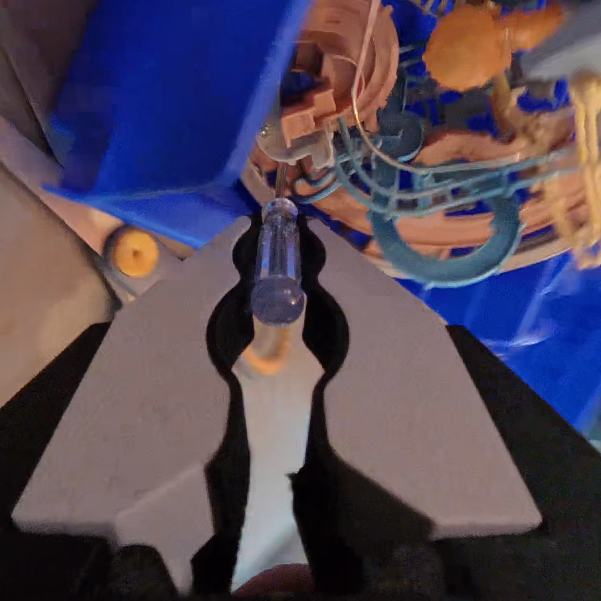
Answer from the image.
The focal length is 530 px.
Range to pixel (237, 287)?
A: 303 mm B: 103 mm C: 177 mm D: 60 mm
Answer:
B
Compute the depth of pixel (382, 10) in camera coordinates.
A: 175 mm B: 81 mm
Answer:
A
Pick the nearer of pixel (336, 83) and pixel (414, 350).
A: pixel (336, 83) B: pixel (414, 350)
Answer:
B
Which one's nearer, pixel (301, 472) or pixel (534, 385)?
A: pixel (534, 385) B: pixel (301, 472)
Answer:
B
How far is pixel (301, 472) away from pixel (414, 350)?
A: 26 mm B: 279 mm C: 127 mm D: 58 mm
Answer:
B
Determine whether pixel (271, 19) is located at a distance greater than 240 mm from the camera.
A: Yes B: No
Answer:
B
